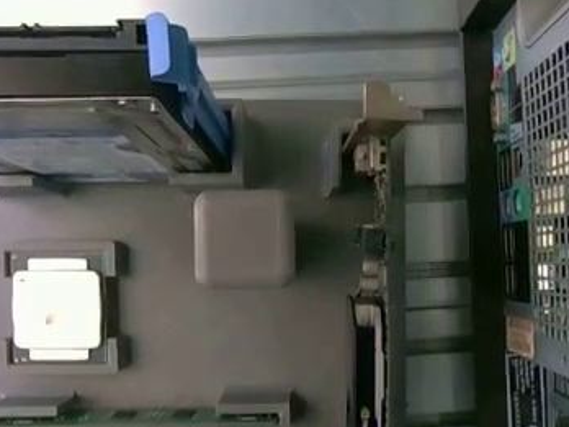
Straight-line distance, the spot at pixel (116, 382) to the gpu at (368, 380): 0.144 m.
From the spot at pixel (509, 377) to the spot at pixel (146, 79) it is 0.226 m.
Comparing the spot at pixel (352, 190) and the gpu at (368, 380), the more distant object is the spot at pixel (352, 190).
